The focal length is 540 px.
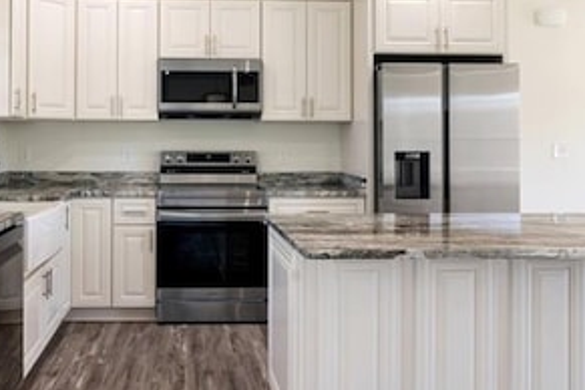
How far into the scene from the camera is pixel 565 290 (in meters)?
2.21

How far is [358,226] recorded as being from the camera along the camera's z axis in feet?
7.34

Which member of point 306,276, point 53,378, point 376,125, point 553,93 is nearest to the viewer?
point 306,276

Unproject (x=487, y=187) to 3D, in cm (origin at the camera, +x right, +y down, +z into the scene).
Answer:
(123, -7, 383)

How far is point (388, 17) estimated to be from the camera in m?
3.72

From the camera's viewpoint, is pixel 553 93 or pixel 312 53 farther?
pixel 553 93

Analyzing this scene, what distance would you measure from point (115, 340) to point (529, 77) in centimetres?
371

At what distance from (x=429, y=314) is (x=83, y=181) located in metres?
2.83

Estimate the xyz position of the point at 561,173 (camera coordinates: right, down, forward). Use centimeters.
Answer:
(207, -21, 475)

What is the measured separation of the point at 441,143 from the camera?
372 cm

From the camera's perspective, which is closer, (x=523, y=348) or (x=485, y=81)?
(x=523, y=348)

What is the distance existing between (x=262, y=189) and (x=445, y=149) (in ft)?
4.00

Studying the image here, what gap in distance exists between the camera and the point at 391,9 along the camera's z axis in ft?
12.2

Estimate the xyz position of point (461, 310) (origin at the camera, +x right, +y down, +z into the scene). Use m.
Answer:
(0.58, 0.40, 2.13)

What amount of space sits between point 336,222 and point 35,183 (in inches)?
102

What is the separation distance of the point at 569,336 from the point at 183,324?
7.32 ft

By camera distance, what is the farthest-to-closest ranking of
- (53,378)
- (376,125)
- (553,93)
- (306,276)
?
1. (553,93)
2. (376,125)
3. (53,378)
4. (306,276)

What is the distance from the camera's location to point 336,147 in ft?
14.5

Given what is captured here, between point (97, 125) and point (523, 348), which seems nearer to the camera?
point (523, 348)

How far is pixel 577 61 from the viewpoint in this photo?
4.67m

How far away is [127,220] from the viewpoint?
356 cm

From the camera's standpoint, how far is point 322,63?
3.95 metres

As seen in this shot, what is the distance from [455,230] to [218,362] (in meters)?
1.56
